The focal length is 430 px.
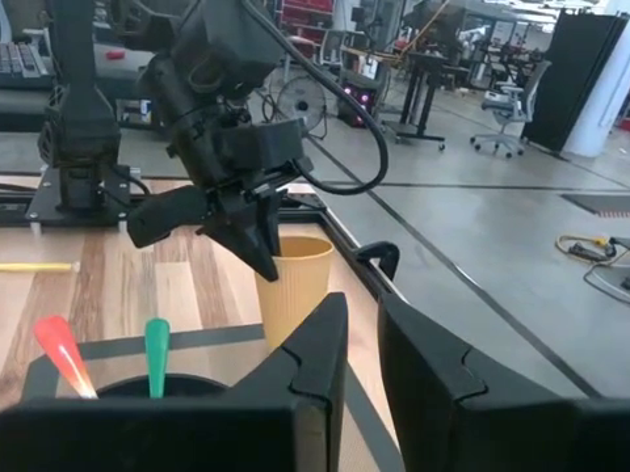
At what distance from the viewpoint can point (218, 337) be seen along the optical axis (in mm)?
447

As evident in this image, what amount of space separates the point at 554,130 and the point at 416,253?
3.949 metres

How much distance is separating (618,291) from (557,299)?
21.03 inches

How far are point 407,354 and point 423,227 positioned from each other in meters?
2.914

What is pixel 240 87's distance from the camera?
0.333m

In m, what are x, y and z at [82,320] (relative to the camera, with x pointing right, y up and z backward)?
(-0.238, -0.087, -0.437)

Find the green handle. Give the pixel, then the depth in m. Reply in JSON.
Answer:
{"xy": [156, 341], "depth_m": 0.301}

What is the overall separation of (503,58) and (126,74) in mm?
5378

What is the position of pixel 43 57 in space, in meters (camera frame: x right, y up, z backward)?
(-0.669, 0.443, -1.055)

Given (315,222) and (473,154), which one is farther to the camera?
(473,154)

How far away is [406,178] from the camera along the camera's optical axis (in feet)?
12.336

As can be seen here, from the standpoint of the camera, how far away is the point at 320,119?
4.672 meters

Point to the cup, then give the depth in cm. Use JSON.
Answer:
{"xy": [297, 282], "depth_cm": 37.8}

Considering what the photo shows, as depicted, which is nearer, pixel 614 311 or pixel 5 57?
pixel 5 57

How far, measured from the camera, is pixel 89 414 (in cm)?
3.5

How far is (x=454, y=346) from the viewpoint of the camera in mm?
74

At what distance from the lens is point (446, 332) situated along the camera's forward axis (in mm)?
81

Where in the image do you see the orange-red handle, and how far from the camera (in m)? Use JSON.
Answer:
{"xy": [62, 352], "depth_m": 0.275}

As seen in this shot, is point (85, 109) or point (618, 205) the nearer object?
point (85, 109)

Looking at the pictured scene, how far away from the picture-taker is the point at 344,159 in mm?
3946
